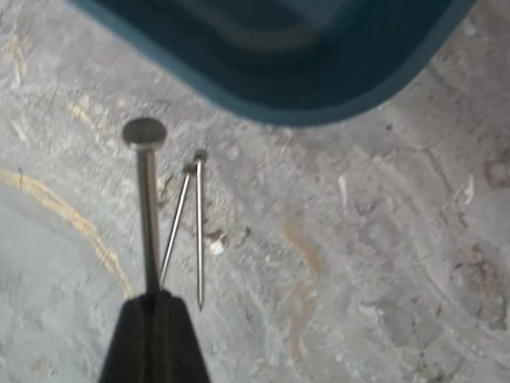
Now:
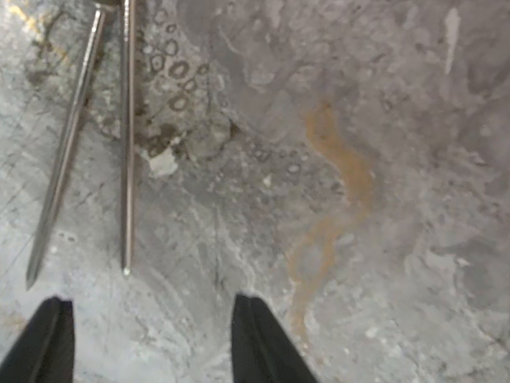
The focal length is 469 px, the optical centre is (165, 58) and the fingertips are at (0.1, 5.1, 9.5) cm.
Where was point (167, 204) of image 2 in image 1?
[219, 269]
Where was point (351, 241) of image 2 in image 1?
[315, 296]
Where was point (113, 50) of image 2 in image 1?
[193, 193]
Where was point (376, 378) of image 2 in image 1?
out of view
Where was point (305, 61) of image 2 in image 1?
[277, 199]
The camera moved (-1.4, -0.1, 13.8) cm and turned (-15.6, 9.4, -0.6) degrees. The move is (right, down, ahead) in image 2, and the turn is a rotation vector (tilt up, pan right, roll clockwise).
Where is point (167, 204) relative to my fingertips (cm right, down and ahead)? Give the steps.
Same point in image 1: (219, 269)
Lens distortion: small, but non-square pixels can throw off triangulation
Depth ≈ 11.0 cm
Right of the camera ≈ 0.1 cm
Down from the camera ≈ 3.2 cm
From the fingertips = (right, down, depth) - fingertips = (0.1, 3.2, 11.0) - (0.1, 5.1, 9.5) = (0.0, -1.9, 1.5) cm
Is that point where the fingertips would close? no
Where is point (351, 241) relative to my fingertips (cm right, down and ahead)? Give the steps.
Same point in image 1: (315, 296)
Lens distortion: small
Without the rotation = (315, 296) rotated by (15.6, -9.4, 0.6) degrees = (222, 147)
Disparity in x = 222 - 351 = -129 px
Pixels from centre = 222 - 165 = 57 px
Depth = (focal length · move right - pixels from centre · move ahead) / disparity = (469 · (-1.4) - 57 · 13.8) / (-129) = (-656.6 - 786.6) / (-129) = -1443.2 / (-129) = 11.2 cm
Right of the camera ≈ 4.5 cm
Down from the camera ≈ 4.1 cm
From the fingertips = (right, down, depth) - fingertips = (4.5, 4.1, 11.2) - (0.1, 5.1, 9.5) = (4.4, -1.0, 1.7) cm
Is that point where the fingertips would close? no
